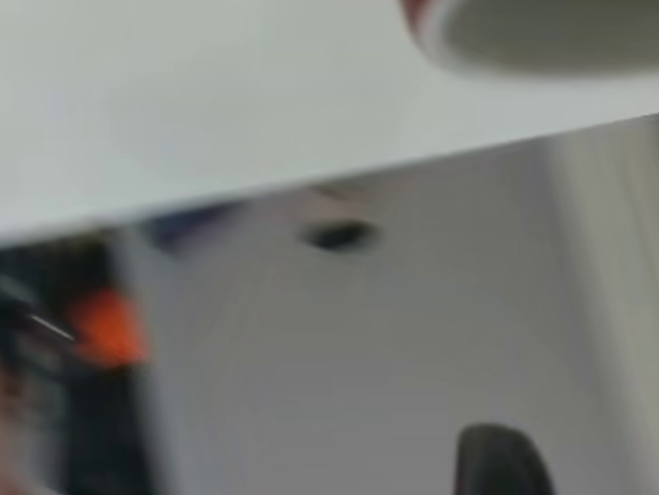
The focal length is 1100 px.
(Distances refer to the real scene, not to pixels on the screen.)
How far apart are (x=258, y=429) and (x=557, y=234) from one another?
49.4cm

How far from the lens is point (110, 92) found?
413 millimetres

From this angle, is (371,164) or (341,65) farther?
(371,164)

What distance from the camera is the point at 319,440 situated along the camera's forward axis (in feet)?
5.041

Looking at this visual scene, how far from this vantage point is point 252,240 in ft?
5.127

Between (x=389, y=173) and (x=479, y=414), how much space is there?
0.355 m

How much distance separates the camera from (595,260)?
134.1cm

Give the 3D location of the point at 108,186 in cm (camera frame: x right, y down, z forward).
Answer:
(-11.4, -3.2, 56.6)

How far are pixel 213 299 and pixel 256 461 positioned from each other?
0.237 metres

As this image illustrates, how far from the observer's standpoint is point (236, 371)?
1556 millimetres

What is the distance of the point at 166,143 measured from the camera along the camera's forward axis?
50.1cm

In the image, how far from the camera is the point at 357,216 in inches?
59.19

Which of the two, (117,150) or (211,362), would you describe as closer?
(117,150)

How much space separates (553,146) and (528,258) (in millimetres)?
157

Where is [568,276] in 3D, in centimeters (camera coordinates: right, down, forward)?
(32.3, 3.9, 151.1)

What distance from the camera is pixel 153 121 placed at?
1.510ft

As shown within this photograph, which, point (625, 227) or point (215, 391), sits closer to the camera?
point (625, 227)

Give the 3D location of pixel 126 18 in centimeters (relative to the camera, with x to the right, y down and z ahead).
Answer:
(-6.3, -7.1, 34.2)

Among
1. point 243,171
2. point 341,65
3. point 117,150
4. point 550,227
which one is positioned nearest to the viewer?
point 341,65

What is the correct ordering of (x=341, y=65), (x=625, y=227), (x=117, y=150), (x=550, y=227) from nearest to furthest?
1. (x=341, y=65)
2. (x=117, y=150)
3. (x=625, y=227)
4. (x=550, y=227)

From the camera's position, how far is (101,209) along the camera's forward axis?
620 millimetres

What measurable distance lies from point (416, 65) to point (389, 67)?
0.046 ft

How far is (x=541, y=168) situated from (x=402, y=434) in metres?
0.413
